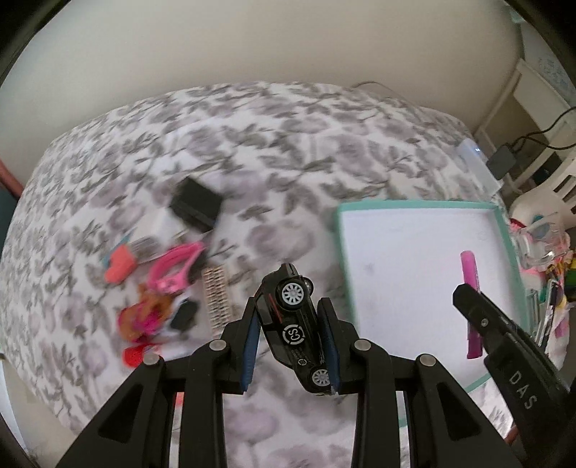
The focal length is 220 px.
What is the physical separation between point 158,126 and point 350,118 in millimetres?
339

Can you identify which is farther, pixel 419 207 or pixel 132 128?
pixel 132 128

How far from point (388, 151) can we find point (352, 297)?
229 millimetres

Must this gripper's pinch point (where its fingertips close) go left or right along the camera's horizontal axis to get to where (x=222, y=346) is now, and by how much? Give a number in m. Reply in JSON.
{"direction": "left", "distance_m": 0.025}

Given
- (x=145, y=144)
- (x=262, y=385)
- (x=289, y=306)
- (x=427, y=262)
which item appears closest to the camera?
(x=289, y=306)

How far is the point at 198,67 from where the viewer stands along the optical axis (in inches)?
12.95

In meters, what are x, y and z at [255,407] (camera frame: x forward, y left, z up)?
(0.173, 0.030, -0.156)

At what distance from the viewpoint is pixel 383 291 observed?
213mm

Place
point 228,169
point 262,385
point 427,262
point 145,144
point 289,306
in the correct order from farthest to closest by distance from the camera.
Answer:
point 145,144, point 228,169, point 427,262, point 262,385, point 289,306

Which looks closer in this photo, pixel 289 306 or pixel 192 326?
pixel 289 306

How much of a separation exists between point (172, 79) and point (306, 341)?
0.563 m

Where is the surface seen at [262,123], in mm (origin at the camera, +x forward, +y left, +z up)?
(301, 37, 190)

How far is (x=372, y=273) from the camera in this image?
0.220 metres

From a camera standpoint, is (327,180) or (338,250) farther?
(327,180)

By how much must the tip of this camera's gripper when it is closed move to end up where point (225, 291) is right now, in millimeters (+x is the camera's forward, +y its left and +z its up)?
(70, 57, -7)

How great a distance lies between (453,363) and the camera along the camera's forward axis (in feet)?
0.591

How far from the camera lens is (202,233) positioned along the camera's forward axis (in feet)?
0.776

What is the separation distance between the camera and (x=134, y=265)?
0.211 metres

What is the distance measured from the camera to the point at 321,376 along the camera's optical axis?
0.304 ft

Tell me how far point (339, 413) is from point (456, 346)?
0.520ft

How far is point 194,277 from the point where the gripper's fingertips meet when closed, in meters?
0.106

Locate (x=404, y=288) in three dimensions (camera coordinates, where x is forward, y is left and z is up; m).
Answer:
(0.214, -0.127, -0.045)

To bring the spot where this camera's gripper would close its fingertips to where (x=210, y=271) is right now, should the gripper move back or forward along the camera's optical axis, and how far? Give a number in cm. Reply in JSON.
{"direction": "forward", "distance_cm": 7.7}

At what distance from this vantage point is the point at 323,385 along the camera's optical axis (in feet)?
0.301

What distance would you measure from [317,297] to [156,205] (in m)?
0.228

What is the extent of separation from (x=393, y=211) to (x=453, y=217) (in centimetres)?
11.2

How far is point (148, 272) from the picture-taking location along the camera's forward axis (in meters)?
0.218
